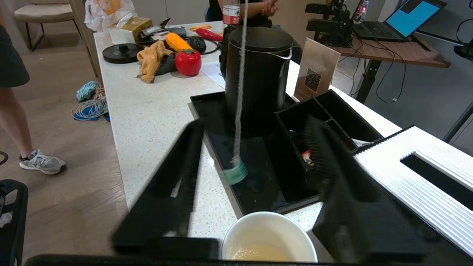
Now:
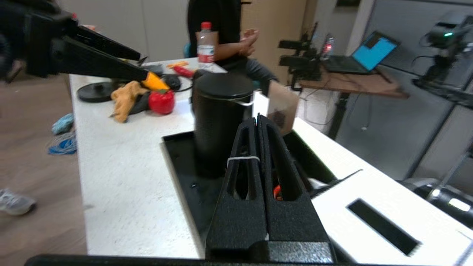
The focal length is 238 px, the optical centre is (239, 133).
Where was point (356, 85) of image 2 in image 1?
[390, 52]
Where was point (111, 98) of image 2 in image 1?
[136, 59]
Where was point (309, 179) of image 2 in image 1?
[350, 138]
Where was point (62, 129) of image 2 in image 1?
[86, 96]
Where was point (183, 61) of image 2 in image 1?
[206, 24]
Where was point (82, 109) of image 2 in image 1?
[108, 69]
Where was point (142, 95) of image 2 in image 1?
[168, 56]
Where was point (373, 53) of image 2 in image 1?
[411, 17]
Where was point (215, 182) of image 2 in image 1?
[246, 142]
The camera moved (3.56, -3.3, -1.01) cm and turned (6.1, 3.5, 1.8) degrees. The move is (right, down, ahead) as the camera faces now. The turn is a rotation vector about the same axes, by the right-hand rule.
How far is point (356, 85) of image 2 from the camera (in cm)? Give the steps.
Same point in image 1: (390, 52)
Lens distortion: small
Corrected for the turn = (390, 52) rotated by (-6.1, -3.5, -1.8) degrees = (364, 78)
Parallax in x = 364 - 356 = 8 px, too small to triangulate
Estimated depth ~ 111.8 cm
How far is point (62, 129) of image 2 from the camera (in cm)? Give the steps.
Same point in image 1: (86, 96)
Lens distortion: small
Corrected for the turn = (86, 96) rotated by (-6.1, -3.5, -1.8) degrees = (66, 126)
Parallax in x = 66 - 62 = 4 px, too small to triangulate
Estimated depth ~ 210.3 cm
